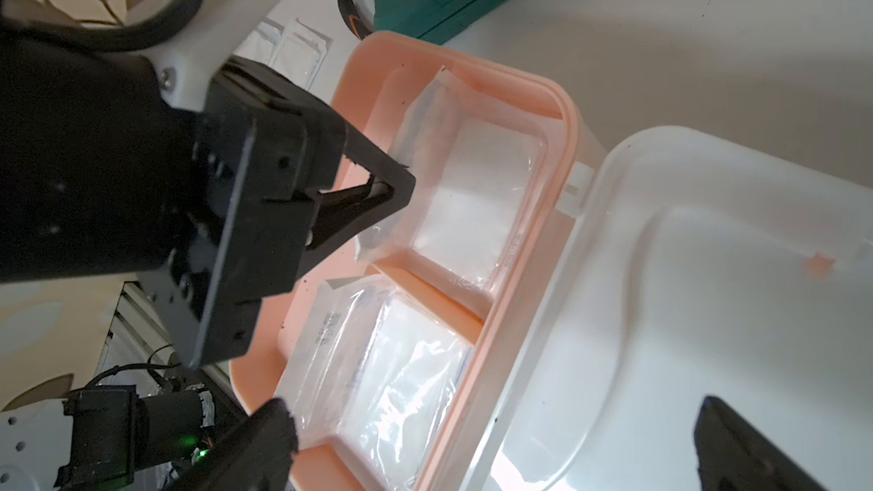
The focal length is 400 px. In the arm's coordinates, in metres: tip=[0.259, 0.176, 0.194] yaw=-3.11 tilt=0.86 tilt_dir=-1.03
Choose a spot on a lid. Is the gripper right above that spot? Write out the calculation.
Lid: at (863, 344)
Where the gripper would land: (595, 372)
Gap right in the picture ≈ 0.111 m
Gap up in the picture ≈ 0.009 m
Picture right, in the arm's axes = (cos(yaw), sin(yaw)) = (cos(-3.11), sin(-3.11)) = (-1.000, -0.032)
Picture up, in the arm's axes = (-sin(yaw), cos(yaw)) = (0.032, -1.000)
Move = gap right * picture right + gap up * picture up = 0.111 * (-1.000, -0.032) + 0.009 * (0.032, -1.000) = (-0.111, -0.013) m
Goal = tip + move = (0.259, 0.176) + (-0.111, -0.013) = (0.148, 0.163) m
Distance to move = sqrt((-0.111)^2 + (-0.013)^2) = 0.112 m
Lined up (within 0.02 m)? 0.112 >= 0.02, so no
